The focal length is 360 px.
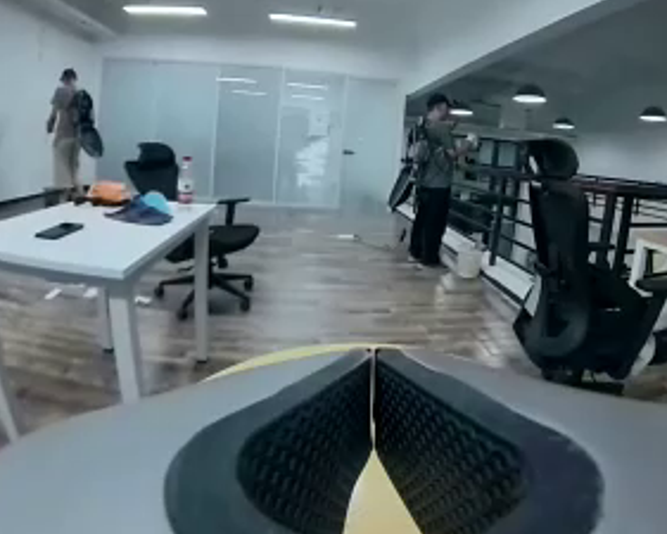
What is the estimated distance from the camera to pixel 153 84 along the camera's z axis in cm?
535.0

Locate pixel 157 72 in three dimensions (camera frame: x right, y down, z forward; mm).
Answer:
(-3135, -3182, 5296)

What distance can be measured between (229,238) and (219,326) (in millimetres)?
553

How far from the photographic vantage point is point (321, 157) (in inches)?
234.87

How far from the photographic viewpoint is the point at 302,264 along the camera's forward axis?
3.368 m

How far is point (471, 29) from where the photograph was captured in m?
3.247

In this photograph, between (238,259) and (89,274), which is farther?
(238,259)

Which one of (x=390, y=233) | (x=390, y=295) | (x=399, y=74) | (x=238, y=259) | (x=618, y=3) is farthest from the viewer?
(x=399, y=74)

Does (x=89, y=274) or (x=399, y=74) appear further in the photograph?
(x=399, y=74)

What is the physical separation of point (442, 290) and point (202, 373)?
1.959 m

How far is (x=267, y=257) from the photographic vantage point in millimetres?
3510

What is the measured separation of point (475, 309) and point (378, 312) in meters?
0.738

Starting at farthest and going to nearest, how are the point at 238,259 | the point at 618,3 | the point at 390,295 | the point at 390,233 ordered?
the point at 390,233 > the point at 238,259 > the point at 390,295 > the point at 618,3

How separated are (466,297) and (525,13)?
2.463 meters

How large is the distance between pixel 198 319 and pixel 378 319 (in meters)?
1.159

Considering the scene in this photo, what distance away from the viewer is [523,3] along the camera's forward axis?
2.233 m

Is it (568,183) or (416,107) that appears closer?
(568,183)

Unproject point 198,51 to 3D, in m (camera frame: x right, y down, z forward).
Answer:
(-2.426, -3.557, 5.237)

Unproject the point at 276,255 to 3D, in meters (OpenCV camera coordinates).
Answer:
(-0.568, -0.110, 3.615)

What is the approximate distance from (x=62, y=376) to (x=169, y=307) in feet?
2.866

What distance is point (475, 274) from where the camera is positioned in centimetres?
321.7

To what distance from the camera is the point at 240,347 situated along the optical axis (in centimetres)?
199.7

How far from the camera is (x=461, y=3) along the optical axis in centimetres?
337.7
